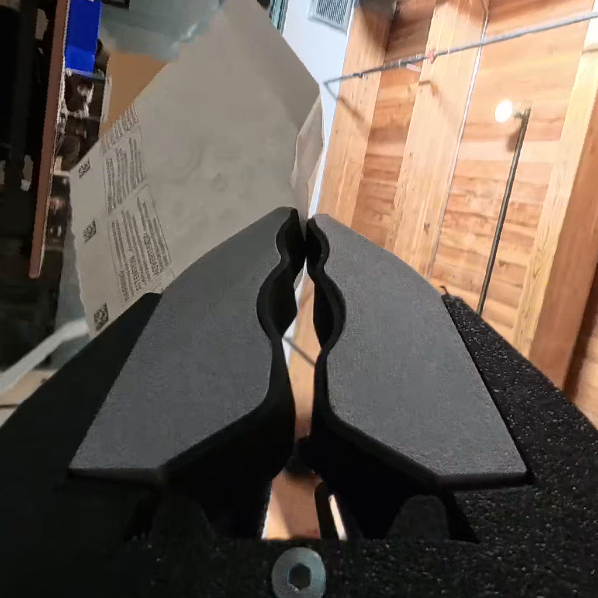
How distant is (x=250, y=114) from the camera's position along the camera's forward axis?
159 millimetres

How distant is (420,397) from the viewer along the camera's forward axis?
76 millimetres

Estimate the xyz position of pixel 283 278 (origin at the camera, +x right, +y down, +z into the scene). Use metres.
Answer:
(-0.004, -0.005, 0.102)

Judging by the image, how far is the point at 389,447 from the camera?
0.069m

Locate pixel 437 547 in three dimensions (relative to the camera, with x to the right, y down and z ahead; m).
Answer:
(0.015, 0.027, 0.055)

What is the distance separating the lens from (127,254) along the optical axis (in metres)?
0.209

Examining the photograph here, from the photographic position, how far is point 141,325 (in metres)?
0.088

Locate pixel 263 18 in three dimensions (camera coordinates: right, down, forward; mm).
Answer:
(-13, -100, 158)

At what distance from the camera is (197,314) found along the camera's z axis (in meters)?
0.091

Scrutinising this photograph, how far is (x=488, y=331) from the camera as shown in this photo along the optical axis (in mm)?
87

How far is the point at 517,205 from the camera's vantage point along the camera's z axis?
2.957 metres

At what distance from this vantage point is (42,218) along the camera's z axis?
64.25 inches
